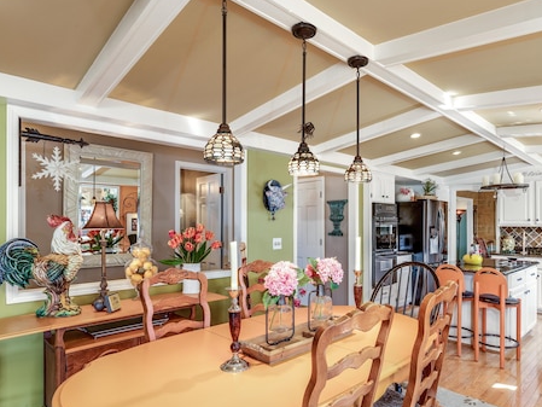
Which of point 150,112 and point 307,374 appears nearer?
point 307,374

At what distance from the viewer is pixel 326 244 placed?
5.48 m

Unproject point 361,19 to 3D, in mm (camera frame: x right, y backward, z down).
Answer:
(501, -2049, -995)

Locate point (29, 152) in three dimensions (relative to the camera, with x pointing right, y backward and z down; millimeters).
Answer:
(-2060, -3442, -425)

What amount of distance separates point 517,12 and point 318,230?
402cm

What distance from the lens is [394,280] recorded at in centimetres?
316

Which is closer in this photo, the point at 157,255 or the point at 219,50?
the point at 219,50

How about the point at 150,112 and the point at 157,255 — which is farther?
the point at 157,255

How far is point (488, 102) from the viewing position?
9.73ft

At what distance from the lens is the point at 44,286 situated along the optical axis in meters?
2.56

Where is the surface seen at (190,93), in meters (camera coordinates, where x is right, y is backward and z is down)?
(-0.58, -2.87, -0.80)

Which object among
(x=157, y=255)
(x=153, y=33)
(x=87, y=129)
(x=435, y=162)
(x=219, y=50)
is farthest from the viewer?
(x=435, y=162)

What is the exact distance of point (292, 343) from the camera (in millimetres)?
1764

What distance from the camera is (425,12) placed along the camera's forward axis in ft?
6.37

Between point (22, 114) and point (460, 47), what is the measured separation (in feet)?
9.09

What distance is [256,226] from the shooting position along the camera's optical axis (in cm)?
392

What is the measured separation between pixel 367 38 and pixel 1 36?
1974 millimetres

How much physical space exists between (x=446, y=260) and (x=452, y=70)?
450 centimetres

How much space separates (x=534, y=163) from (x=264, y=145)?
427 cm

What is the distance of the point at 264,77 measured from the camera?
2717mm

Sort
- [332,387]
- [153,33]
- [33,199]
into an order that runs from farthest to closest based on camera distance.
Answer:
[33,199] → [153,33] → [332,387]

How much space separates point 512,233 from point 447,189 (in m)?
1.32

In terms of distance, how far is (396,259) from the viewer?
5.38m
